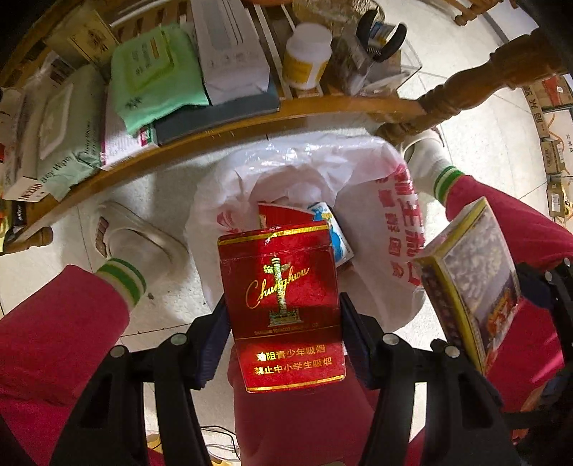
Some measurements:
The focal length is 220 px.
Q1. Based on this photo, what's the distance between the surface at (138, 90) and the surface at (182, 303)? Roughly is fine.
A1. Roughly 40 cm in a straight line.

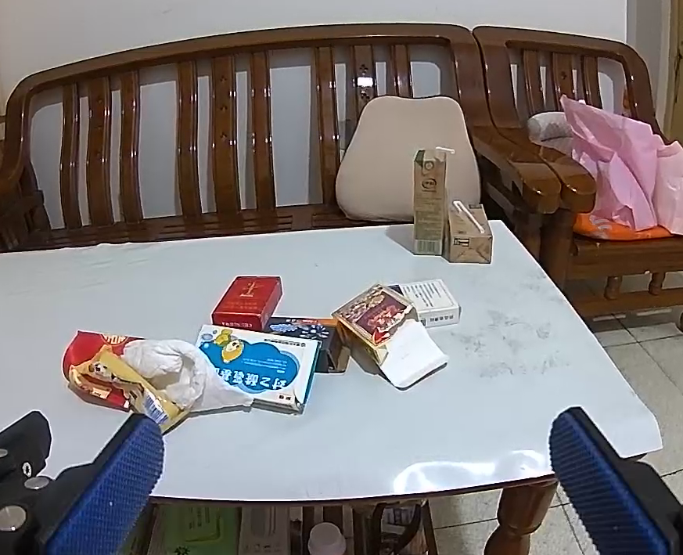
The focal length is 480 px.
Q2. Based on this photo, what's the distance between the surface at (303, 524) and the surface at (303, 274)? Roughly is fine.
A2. Roughly 36 cm in a straight line.

